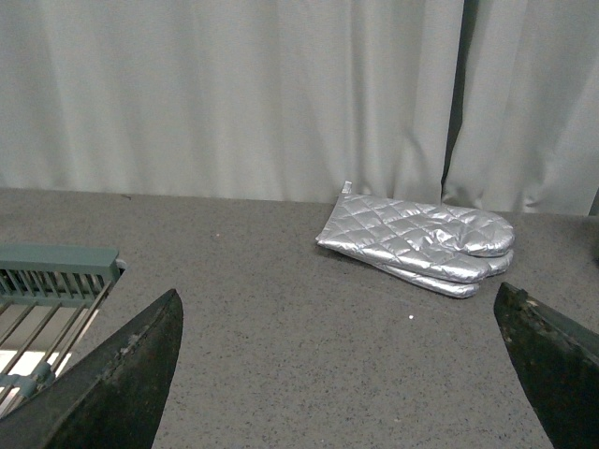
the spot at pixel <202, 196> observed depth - 667 mm
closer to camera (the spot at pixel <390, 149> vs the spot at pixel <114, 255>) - The spot at pixel <114, 255>
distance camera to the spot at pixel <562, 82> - 545 mm
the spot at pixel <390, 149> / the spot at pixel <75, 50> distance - 499 mm
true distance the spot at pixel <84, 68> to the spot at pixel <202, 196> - 262 mm
